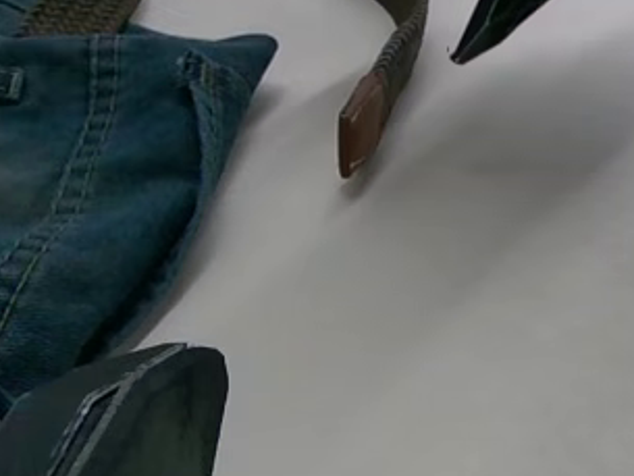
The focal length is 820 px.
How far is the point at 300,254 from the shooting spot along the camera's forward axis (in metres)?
0.281

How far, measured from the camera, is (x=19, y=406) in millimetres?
76

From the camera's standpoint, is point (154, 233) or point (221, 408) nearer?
point (221, 408)

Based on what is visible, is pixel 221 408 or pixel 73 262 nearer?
pixel 221 408

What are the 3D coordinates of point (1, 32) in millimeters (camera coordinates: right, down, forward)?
(-127, -82, 372)

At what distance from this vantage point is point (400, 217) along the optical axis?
0.960 ft

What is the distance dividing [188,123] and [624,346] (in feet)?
0.537

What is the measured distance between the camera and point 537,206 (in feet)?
0.980

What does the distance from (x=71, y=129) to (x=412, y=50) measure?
132 millimetres

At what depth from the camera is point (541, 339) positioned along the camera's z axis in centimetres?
24.5

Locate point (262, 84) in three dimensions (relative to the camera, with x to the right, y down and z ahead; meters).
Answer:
(-0.022, -0.063, 0.363)

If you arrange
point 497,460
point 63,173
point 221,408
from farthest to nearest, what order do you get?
point 63,173
point 497,460
point 221,408

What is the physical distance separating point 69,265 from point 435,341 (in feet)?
0.352

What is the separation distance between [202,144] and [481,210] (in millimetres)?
98

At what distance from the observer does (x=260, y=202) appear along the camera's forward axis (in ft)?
0.999

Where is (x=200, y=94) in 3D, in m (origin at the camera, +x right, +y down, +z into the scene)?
(-0.038, -0.047, 0.294)

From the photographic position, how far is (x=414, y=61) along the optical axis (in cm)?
35.0

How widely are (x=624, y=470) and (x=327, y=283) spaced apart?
0.110 metres

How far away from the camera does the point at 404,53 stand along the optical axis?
0.328m

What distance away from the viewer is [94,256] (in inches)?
9.93

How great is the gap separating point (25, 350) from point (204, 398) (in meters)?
0.143

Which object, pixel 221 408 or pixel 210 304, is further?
pixel 210 304

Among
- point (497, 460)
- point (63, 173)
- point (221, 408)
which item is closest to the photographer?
point (221, 408)
